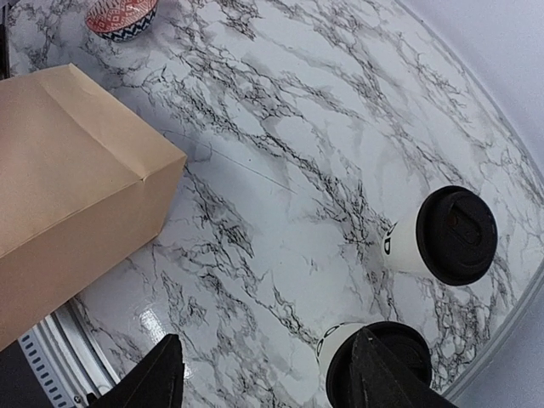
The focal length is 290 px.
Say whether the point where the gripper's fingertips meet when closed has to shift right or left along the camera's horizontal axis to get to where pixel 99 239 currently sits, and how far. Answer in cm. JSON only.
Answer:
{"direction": "left", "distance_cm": 13.1}

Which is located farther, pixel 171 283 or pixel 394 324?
pixel 171 283

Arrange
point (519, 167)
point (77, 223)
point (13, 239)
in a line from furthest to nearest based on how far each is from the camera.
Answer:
point (519, 167) → point (77, 223) → point (13, 239)

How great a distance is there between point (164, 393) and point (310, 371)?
0.842 feet

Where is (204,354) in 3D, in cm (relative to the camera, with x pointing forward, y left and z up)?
(28.3, 6.5, -16.3)

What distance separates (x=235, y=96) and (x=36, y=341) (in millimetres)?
417

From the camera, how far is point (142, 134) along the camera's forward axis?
239 millimetres

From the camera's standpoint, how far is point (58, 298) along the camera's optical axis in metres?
0.195

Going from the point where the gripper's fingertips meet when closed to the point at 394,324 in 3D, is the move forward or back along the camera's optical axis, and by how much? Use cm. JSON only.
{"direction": "forward", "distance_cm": 10.3}

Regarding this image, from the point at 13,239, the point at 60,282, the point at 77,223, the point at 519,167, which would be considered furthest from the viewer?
the point at 519,167

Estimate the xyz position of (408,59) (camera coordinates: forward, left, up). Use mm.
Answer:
(403, -235, 234)

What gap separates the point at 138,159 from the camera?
0.215m

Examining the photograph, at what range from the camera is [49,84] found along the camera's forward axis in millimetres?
229

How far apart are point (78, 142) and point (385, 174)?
33.4 centimetres

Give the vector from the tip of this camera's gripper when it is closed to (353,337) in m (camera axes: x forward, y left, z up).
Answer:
(0.100, -0.064, -0.047)

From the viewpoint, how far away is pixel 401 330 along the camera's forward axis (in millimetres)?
193

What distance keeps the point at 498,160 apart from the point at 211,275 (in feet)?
1.524

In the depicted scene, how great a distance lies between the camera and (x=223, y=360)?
0.925ft

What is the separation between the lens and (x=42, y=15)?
40.6 cm

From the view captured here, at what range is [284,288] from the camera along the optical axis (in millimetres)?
306

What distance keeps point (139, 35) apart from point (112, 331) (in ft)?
1.402

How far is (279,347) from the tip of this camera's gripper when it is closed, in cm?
22.2

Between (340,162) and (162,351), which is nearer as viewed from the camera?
(162,351)

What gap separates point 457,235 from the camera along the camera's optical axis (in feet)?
0.674

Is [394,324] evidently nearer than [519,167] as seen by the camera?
Yes

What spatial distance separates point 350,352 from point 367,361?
0.126 m

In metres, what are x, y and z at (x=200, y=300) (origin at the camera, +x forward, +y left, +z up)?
(0.297, 0.069, -0.105)
